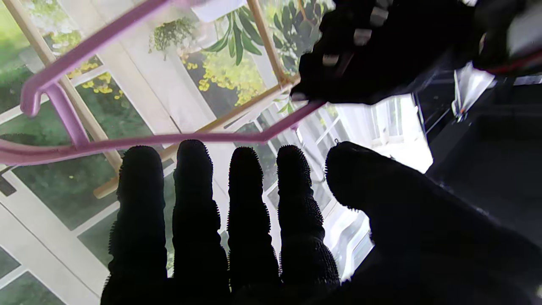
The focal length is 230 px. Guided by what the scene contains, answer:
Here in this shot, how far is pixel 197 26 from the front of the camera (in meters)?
0.50

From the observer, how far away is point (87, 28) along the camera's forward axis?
15.74 inches

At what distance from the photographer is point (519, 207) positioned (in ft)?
7.03

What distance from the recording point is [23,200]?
1.226 feet

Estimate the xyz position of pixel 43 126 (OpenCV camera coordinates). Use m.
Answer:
(-0.361, -0.045, 0.378)

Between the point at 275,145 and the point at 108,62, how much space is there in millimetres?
389

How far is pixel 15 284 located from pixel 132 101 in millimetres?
368

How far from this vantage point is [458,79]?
1265 mm

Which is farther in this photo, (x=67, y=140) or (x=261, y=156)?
(x=261, y=156)

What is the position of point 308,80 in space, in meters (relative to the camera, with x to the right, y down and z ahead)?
(0.040, -0.064, 0.202)

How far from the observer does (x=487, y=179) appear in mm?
2526

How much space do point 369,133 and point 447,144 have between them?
2764 mm

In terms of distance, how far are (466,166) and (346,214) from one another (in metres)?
3.00

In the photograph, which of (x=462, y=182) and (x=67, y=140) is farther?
(x=462, y=182)

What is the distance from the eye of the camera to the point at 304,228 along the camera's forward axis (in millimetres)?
96

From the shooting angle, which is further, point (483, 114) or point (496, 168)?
point (483, 114)

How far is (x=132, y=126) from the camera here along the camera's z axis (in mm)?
434

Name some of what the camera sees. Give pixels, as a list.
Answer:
- hanger bar (169, 137)
